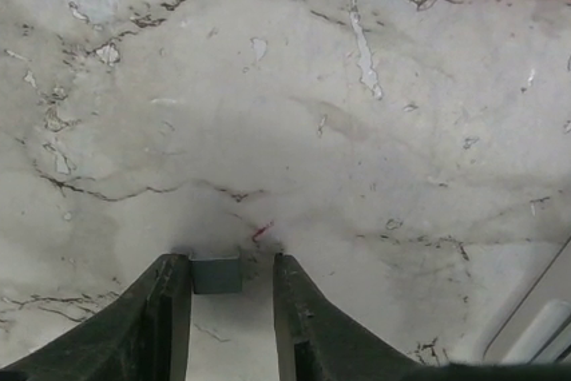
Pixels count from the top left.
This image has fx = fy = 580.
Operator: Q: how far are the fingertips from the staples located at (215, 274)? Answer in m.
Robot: 0.005 metres.
